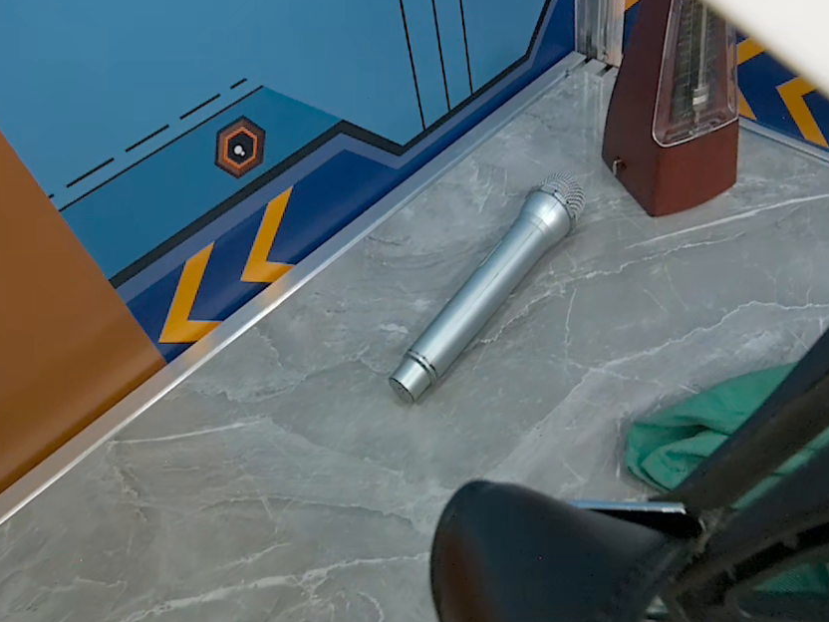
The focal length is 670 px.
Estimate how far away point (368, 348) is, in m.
0.55
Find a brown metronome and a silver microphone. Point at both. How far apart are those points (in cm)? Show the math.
Brown metronome: at (672, 128), depth ~ 56.7 cm
Silver microphone: at (552, 206), depth ~ 56.8 cm
Difference across the image ~ 11.9 cm
Depth difference = 56.8 - 56.7 = 0.1 cm
Straight-line distance = sqrt(difference across the image**2 + depth difference**2) = sqrt(11.9**2 + 0.1**2) = 11.9 cm
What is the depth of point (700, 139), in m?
0.57
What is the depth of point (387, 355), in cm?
54.0
